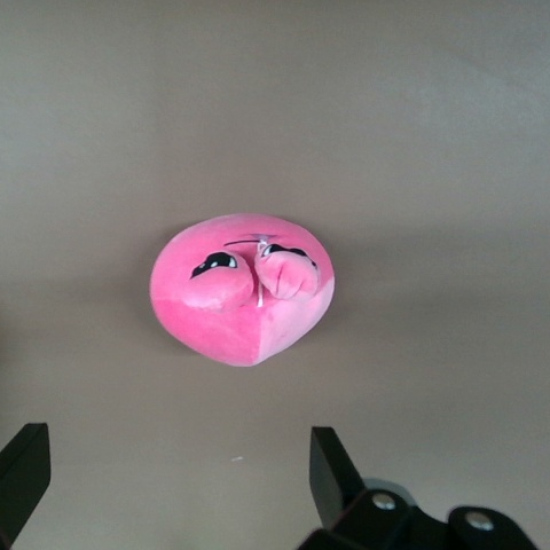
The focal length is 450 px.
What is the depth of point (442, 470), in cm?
58.7
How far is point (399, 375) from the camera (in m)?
0.555
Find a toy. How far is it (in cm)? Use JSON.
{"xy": [242, 283], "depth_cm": 34.1}
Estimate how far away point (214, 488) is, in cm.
60.0
